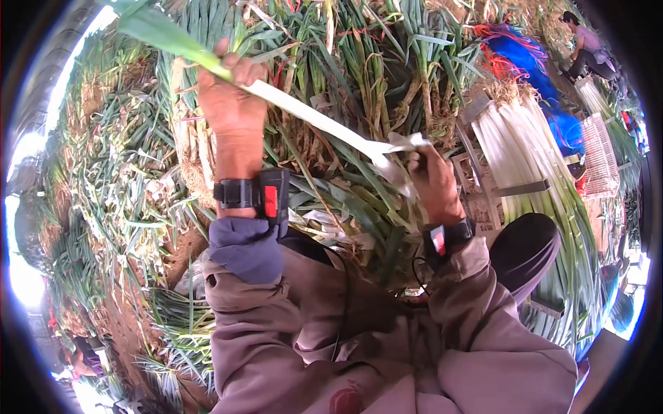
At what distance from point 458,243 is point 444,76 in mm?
913

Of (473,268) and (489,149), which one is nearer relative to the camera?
(473,268)

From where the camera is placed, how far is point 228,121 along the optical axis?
0.719ft

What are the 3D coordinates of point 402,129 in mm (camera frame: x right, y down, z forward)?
(283, -301, 769)

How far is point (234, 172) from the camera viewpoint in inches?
9.40

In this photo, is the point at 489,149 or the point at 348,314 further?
the point at 489,149

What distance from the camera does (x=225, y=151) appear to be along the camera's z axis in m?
0.233

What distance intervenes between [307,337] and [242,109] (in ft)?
1.246

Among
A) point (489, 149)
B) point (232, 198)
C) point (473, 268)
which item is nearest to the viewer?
point (232, 198)

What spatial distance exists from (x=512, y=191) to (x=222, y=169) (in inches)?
28.41

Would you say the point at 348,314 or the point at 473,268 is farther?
the point at 348,314

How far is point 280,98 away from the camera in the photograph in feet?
0.821

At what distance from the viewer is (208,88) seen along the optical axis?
202mm

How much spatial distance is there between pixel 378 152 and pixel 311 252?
0.718ft

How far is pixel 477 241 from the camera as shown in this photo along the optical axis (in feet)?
0.952

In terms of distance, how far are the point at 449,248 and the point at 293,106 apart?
0.318 metres

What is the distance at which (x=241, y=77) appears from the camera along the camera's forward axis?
0.205m

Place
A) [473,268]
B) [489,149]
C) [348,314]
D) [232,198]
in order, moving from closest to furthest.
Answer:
[232,198] < [473,268] < [348,314] < [489,149]

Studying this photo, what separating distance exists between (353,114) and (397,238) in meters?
0.503

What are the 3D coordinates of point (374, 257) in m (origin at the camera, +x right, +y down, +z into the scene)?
(0.118, 0.141, 0.563)

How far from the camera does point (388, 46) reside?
85.0 cm

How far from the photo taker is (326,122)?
0.968ft

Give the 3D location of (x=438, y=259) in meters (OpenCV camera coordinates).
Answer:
(0.178, 0.089, 0.312)
